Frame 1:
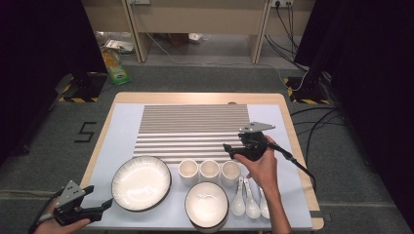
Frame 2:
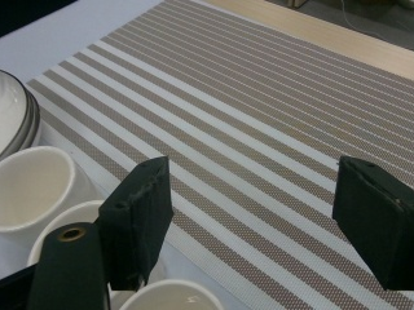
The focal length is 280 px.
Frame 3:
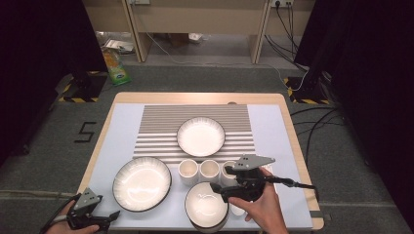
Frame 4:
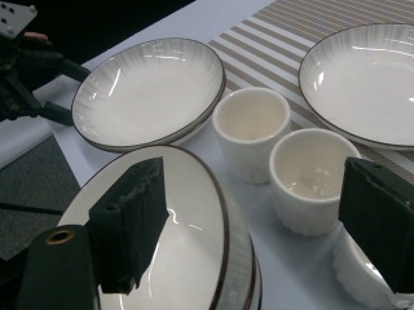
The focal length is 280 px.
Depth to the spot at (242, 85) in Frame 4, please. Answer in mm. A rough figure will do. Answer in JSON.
{"value_mm": 351}
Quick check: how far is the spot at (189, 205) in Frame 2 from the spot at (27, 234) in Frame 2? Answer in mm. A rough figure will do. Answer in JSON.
{"value_mm": 115}
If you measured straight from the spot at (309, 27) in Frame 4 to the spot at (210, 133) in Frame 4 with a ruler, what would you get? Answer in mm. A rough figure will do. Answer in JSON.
{"value_mm": 227}
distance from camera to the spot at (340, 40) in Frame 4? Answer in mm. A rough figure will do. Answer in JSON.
{"value_mm": 323}
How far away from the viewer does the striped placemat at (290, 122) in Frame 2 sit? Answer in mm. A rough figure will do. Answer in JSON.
{"value_mm": 287}
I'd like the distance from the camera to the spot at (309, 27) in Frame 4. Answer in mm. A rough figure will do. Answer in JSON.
{"value_mm": 392}
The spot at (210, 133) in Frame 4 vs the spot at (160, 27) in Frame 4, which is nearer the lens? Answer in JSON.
{"value": "spot at (210, 133) in Frame 4"}
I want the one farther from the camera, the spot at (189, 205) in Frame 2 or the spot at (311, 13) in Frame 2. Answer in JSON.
{"value": "spot at (311, 13) in Frame 2"}
